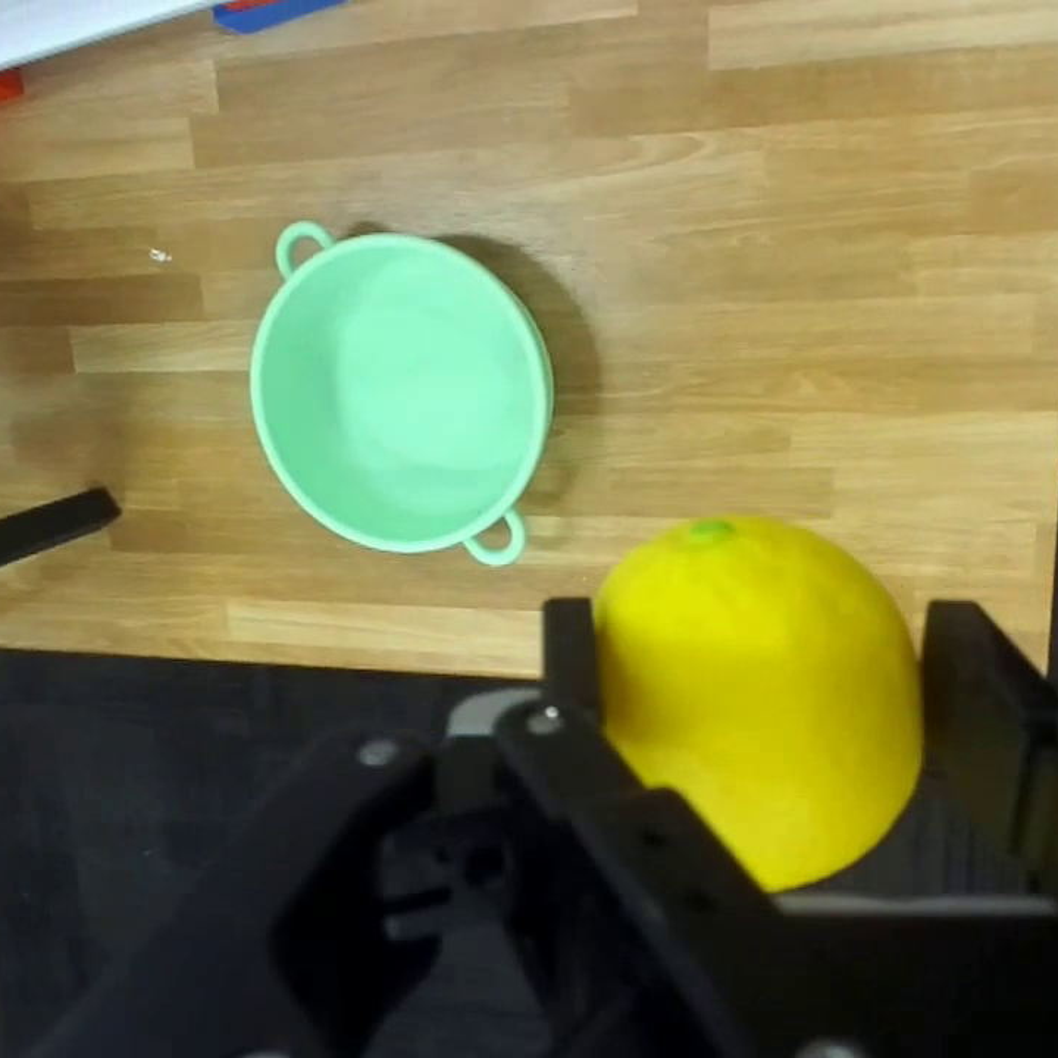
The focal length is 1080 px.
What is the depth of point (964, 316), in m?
0.51
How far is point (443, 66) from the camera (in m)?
0.54
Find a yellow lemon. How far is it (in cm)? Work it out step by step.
Location: (757, 659)
Opposite edges: (624, 559), (903, 805)
Size in pixels = sqrt((903 - 624)^2 + (805 - 559)^2) = 372 px
True size ≈ 5.5 cm
Distance from the camera = focal length * true size / size in pixels = 1080 * 5.5 / 372 = 16.0 cm
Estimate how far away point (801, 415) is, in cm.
53.5
